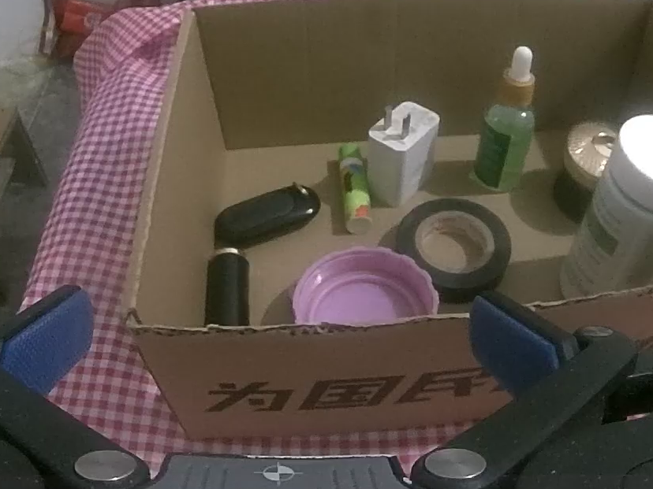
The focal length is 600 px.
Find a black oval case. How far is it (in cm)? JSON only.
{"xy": [267, 213], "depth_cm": 35.6}
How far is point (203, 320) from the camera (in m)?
0.30
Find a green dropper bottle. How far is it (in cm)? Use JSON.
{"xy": [507, 133], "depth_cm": 34.0}
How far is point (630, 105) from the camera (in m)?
0.38
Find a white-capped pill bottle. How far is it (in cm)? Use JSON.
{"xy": [633, 213], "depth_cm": 23.8}
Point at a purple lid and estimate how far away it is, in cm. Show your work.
Location: (365, 289)
Endpoints: (294, 286), (434, 286)
Apparent size = 434 − 294 = 140 px
Physical size ≈ 7.3 cm
Depth = focal length × physical size ÷ apparent size = 600 × 7.3 ÷ 140 = 31.3 cm
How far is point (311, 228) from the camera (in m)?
0.36
